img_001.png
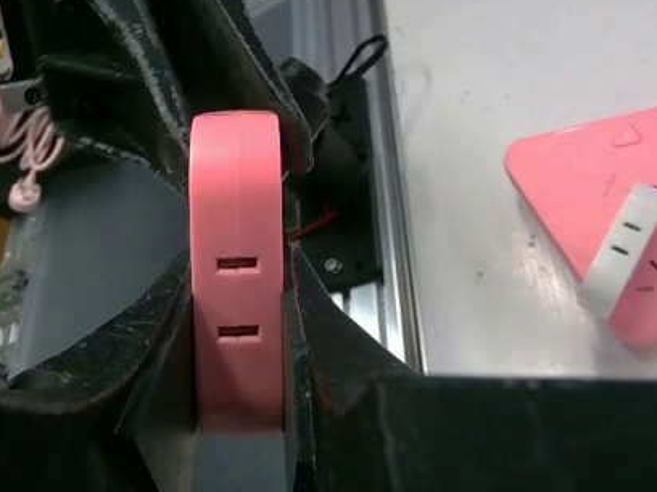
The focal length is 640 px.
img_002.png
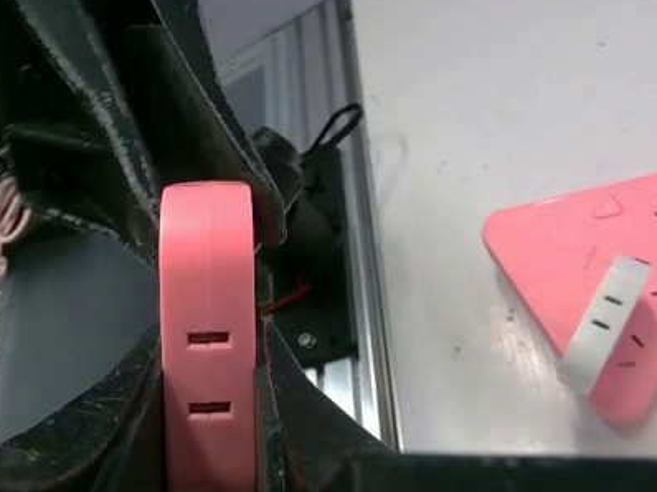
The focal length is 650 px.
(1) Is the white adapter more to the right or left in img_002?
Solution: Right.
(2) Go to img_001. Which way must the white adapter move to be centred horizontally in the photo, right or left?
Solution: Left.
